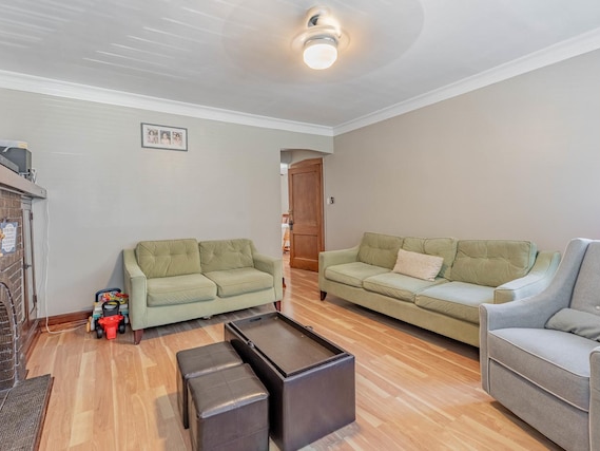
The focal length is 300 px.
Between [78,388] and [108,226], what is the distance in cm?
184

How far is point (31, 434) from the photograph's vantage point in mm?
1525

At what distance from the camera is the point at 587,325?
1.69 m

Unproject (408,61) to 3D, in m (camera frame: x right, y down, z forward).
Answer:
(0.99, -1.50, 2.79)

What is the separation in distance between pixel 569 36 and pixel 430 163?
157 centimetres

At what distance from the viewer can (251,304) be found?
3353 mm

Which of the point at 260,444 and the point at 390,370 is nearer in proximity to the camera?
the point at 260,444

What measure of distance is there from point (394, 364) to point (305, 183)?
13.3 ft

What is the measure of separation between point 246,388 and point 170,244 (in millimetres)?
2506

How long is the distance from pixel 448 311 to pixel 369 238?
5.65 feet

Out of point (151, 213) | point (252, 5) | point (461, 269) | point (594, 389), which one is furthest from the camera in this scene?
point (151, 213)

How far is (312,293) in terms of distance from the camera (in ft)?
14.2

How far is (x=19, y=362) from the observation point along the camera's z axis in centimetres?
203

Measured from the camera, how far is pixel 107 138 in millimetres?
3319

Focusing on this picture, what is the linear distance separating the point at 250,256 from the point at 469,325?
99.4 inches

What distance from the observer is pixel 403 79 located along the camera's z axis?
10.5 ft

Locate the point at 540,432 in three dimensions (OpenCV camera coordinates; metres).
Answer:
(1.21, 1.04, 1.55)

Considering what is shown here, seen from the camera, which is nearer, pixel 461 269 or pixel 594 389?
pixel 594 389

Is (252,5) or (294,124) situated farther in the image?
(294,124)

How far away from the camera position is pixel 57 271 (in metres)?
3.09

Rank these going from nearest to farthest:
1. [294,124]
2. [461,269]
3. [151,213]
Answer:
[461,269] → [151,213] → [294,124]

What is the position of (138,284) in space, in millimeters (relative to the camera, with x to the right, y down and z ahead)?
(-1466, 536, 2702)

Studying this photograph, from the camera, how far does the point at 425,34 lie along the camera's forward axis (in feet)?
7.72
